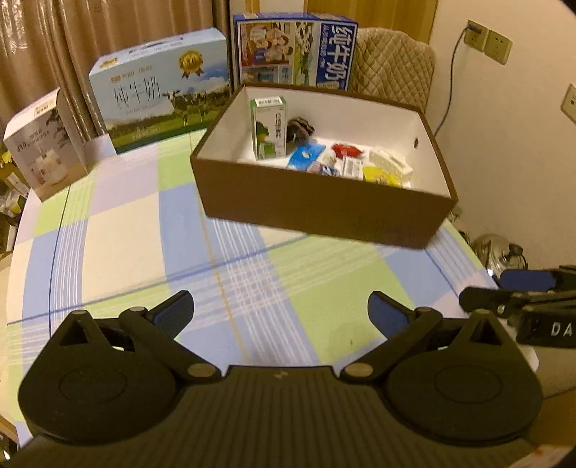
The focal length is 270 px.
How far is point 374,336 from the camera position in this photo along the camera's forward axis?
0.297m

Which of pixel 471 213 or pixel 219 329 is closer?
pixel 219 329

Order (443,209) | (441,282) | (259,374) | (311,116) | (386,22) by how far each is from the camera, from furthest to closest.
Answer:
(386,22)
(311,116)
(441,282)
(443,209)
(259,374)

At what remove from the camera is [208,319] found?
31.0 cm

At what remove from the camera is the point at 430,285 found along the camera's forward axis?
0.338 m

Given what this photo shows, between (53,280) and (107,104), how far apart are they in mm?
339

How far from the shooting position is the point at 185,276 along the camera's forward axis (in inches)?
13.50

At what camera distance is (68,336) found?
64mm

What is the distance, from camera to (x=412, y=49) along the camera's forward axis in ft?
2.103

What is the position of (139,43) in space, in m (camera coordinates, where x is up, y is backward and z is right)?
(0.962, -0.997, -0.735)

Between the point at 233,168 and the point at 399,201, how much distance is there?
8.01 inches

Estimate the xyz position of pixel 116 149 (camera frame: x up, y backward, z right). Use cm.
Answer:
(17.2, -48.5, -35.9)

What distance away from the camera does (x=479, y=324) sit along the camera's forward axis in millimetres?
71

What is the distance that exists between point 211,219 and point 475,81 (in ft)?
2.912

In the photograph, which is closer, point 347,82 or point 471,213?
point 347,82

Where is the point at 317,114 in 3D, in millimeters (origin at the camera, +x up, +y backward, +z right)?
(221, -485, 69)

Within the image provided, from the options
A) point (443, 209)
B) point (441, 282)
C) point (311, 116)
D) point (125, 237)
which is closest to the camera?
point (443, 209)

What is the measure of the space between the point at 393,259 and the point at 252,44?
509 millimetres

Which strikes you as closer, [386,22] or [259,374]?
[259,374]

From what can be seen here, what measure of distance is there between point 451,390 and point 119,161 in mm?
612

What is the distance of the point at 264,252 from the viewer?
1.217 feet

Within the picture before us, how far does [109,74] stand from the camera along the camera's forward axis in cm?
35.7

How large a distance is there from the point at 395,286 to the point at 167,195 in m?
0.386
